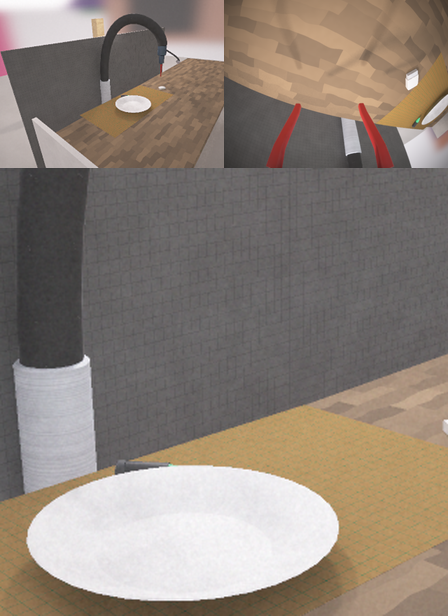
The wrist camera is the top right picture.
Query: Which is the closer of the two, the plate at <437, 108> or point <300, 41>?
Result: point <300, 41>
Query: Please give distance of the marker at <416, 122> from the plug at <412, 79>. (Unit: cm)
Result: 31.0
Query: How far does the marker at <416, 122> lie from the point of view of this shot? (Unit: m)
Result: 0.345
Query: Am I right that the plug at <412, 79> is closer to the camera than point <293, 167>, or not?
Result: yes
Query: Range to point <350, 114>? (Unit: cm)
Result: 25.7
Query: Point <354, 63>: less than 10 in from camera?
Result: yes
